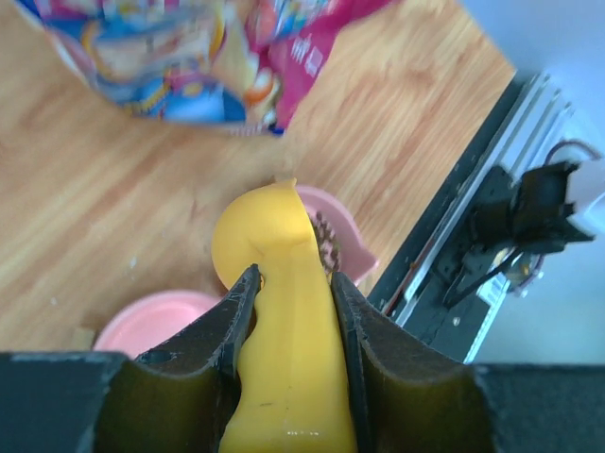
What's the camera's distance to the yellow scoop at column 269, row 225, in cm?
16.9 cm.

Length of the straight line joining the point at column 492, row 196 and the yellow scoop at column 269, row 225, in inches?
18.7 in.

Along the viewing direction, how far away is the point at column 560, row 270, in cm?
60.1 cm.

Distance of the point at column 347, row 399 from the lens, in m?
0.085 m.

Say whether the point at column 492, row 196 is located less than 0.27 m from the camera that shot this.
No.

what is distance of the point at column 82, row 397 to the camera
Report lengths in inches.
1.3 in.

